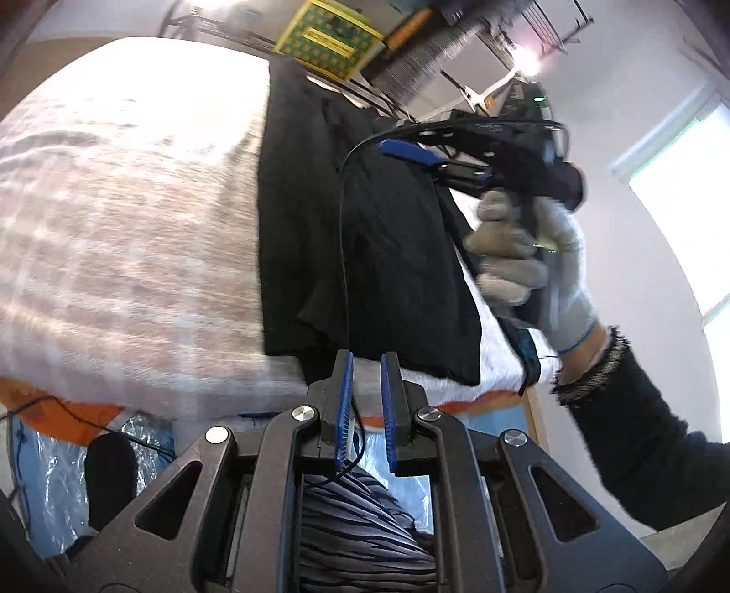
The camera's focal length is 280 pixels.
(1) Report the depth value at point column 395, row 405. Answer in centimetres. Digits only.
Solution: 8.2
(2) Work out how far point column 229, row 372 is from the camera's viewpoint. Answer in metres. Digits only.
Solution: 0.156
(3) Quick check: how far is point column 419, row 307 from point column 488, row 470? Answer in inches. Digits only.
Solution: 9.1
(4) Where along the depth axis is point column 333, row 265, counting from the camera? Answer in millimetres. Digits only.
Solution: 247
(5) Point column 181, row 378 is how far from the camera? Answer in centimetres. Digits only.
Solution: 13.6
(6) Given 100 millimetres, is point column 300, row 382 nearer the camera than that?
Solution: no
